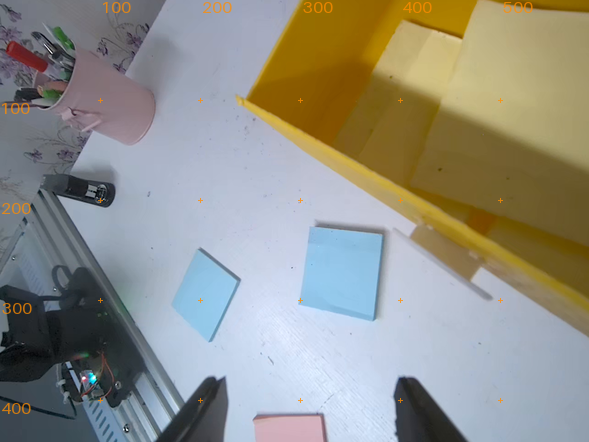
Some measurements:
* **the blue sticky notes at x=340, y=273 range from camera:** 11.8 in
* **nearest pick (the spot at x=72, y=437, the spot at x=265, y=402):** the spot at x=265, y=402
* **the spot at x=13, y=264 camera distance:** 22.7 in
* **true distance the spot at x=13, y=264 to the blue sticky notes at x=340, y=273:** 24.5 in
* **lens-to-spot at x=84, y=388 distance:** 16.3 in
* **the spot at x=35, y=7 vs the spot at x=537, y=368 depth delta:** 8.9 in
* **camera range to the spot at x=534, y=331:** 9.3 in
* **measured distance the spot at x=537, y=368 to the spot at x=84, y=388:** 19.9 in
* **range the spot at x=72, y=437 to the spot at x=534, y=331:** 22.5 in
